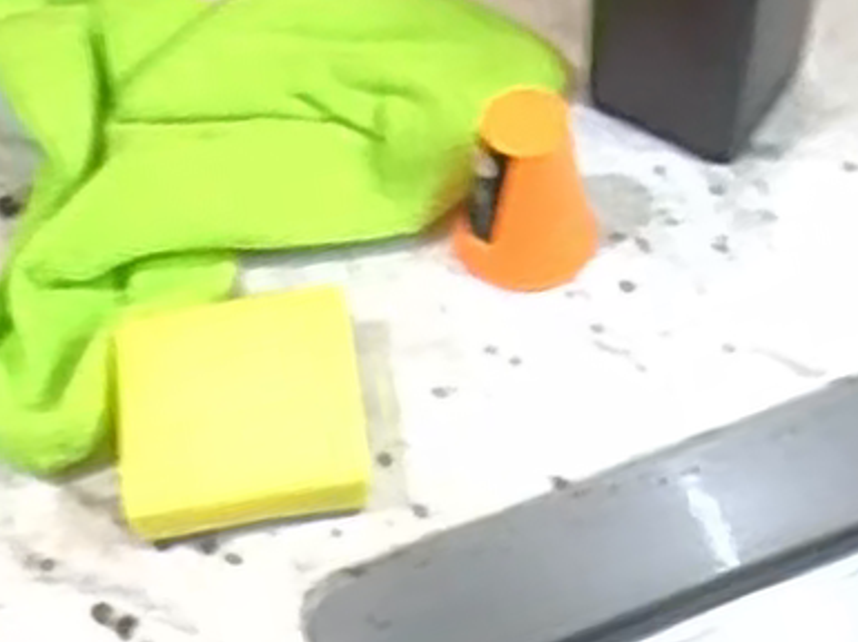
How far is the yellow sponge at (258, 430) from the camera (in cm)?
52.3
